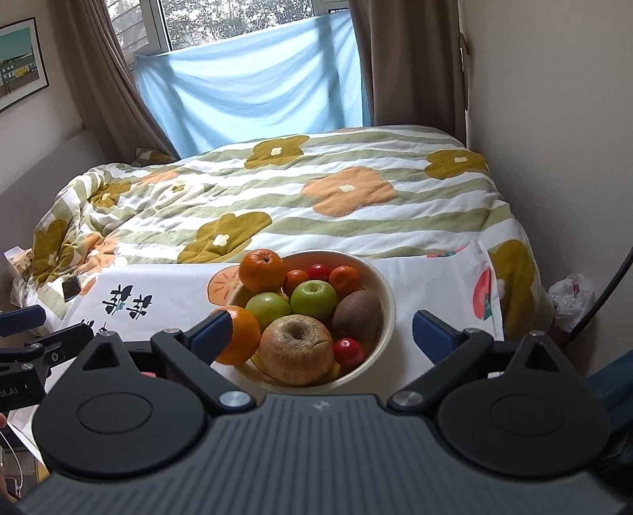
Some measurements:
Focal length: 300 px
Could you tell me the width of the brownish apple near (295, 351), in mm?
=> Somewhere near 72 millimetres.
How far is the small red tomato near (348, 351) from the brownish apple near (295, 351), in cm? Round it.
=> It's about 6 centimetres.
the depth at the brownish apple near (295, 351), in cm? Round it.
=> About 25 centimetres from the camera.
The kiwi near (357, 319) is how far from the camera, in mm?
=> I'd say 305 millimetres.
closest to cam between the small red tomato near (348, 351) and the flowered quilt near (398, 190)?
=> The small red tomato sits closer.
